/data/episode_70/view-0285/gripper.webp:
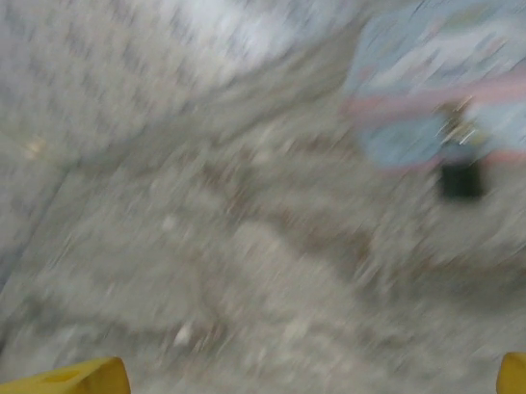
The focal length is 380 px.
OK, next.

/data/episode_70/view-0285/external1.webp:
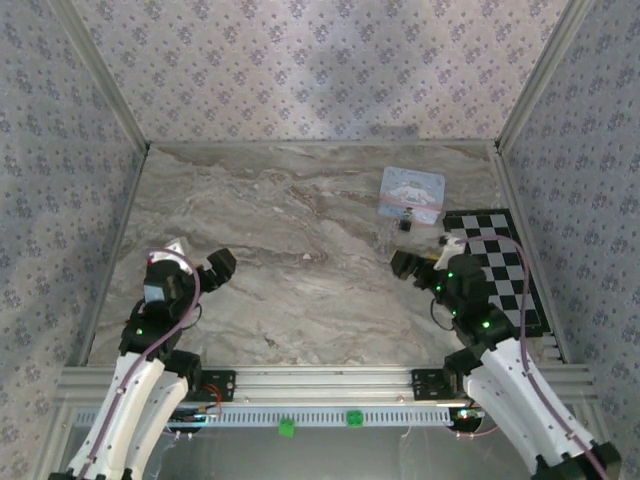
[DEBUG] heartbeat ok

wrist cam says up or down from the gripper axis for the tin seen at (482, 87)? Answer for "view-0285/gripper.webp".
up
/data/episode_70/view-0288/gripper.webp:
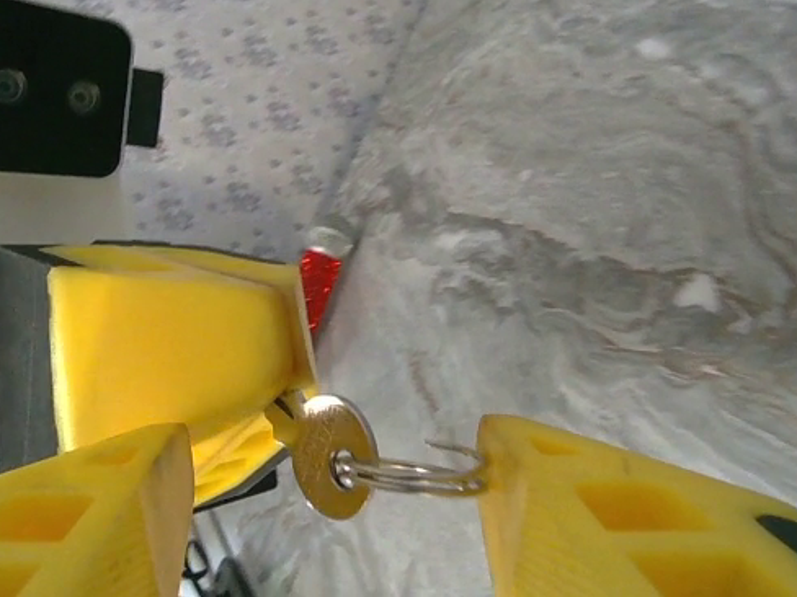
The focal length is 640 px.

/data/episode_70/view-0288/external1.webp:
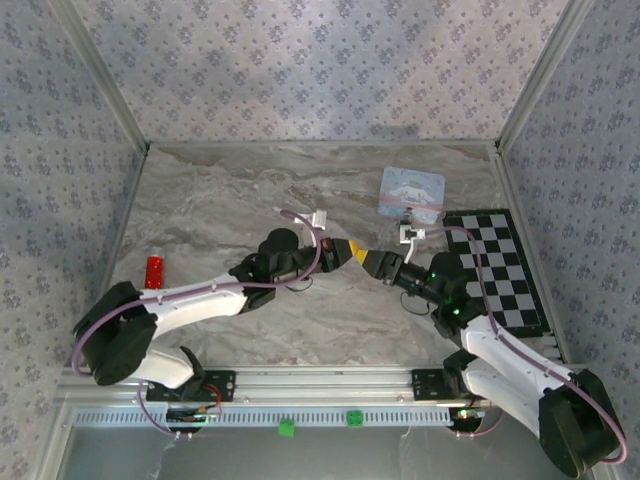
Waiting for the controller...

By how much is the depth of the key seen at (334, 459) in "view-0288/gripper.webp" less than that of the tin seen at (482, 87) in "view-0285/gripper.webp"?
5.7 inches
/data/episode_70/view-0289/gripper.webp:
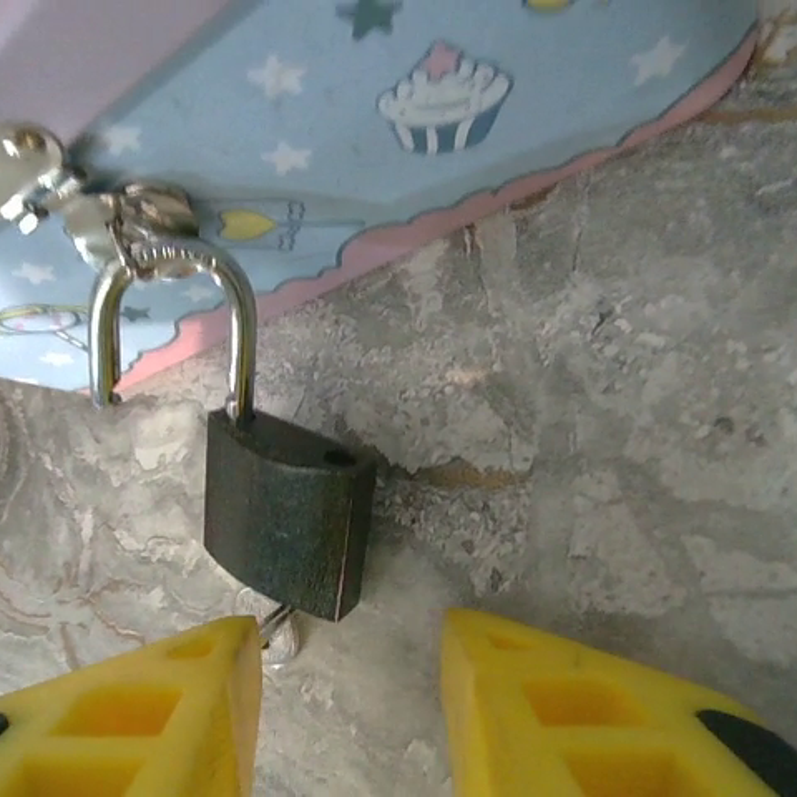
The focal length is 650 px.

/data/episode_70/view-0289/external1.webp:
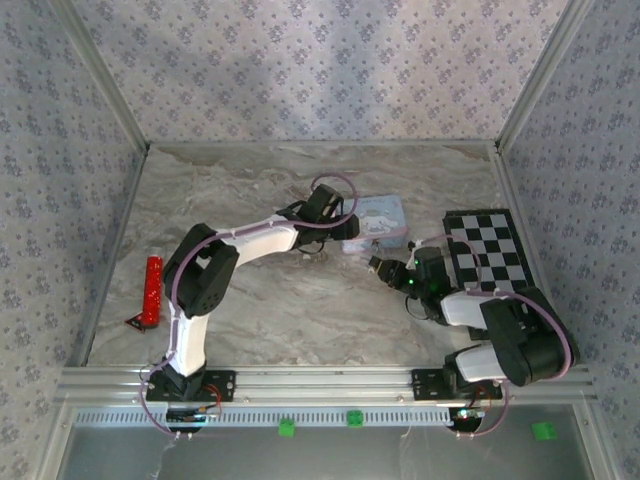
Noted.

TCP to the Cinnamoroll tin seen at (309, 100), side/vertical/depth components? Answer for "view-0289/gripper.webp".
0.2 inches to the left / 2.8 inches up / 0.7 inches forward
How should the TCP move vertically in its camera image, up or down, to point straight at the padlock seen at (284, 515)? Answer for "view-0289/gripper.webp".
up
